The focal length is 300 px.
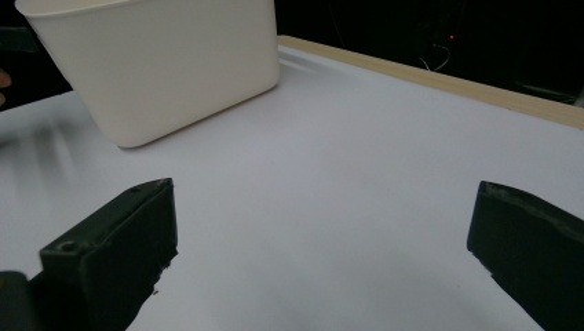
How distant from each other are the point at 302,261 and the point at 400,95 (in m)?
0.262

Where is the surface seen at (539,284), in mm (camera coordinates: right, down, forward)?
(54, 26, 65)

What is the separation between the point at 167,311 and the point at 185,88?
0.237 meters

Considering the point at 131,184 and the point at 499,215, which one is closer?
the point at 499,215

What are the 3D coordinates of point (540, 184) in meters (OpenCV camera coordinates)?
(0.199, 0.015, 0.237)

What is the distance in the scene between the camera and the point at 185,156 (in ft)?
1.074

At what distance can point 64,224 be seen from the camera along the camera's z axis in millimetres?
268

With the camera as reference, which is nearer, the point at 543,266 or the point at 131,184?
the point at 543,266

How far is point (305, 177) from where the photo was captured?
278mm

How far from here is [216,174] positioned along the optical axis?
297 millimetres

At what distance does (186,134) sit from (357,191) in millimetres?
220

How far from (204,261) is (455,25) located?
1444 millimetres

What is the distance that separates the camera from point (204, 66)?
0.342m

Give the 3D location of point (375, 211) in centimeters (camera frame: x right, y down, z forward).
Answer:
(6.6, 3.7, 23.6)

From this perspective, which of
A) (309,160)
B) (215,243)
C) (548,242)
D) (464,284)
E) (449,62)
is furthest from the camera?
(449,62)

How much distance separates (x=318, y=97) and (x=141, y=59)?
212 mm

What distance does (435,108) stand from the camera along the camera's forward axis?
1.130 feet

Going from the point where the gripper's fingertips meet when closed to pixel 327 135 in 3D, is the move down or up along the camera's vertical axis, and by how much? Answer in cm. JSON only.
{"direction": "up", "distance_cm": 3.8}

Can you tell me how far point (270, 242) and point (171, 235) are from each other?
15.3 cm

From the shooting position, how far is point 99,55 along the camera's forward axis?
274mm

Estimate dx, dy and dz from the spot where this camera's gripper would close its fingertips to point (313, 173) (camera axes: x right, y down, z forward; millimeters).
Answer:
(12, 1, 169)

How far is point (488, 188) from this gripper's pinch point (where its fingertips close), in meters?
0.055

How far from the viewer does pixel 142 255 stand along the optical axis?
0.222ft

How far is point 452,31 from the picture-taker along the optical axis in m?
1.277

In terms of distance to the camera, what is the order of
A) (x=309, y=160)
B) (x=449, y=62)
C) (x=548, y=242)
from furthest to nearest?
(x=449, y=62) > (x=309, y=160) > (x=548, y=242)

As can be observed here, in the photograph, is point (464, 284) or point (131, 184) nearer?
point (464, 284)

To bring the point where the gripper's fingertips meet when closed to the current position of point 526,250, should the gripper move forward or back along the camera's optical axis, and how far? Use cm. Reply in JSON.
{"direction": "back", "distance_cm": 4.6}
